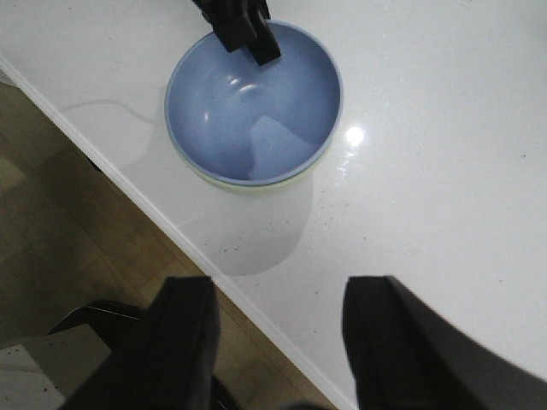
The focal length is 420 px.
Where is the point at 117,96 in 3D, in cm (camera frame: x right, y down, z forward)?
(-14.5, -9.3, 40.1)

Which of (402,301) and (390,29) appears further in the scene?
(390,29)

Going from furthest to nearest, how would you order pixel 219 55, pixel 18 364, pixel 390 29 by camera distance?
pixel 18 364 → pixel 390 29 → pixel 219 55

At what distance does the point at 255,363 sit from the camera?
103.2 cm

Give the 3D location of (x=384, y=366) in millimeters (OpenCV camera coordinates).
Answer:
(21, 32, 79)

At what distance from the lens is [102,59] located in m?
0.42

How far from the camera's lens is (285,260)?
34.0 cm

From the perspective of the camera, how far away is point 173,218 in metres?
0.35

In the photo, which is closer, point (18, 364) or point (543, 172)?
point (543, 172)

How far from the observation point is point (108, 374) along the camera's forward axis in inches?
2.95

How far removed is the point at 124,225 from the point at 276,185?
0.96m

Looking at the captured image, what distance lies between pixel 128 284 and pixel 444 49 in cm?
95.3

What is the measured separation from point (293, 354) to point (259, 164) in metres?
0.15

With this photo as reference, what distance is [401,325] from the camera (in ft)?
0.29

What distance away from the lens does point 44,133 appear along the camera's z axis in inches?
50.38

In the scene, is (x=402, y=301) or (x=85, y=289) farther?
(x=85, y=289)

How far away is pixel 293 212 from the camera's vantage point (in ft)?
1.17

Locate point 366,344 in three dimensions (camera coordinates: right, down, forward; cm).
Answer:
(2.0, 3.1, 8.7)

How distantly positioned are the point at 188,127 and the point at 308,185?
0.371 ft

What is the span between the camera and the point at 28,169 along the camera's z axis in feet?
4.06

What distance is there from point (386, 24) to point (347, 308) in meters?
0.41

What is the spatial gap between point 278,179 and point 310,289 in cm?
9.6

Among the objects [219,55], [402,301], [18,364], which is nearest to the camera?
[402,301]
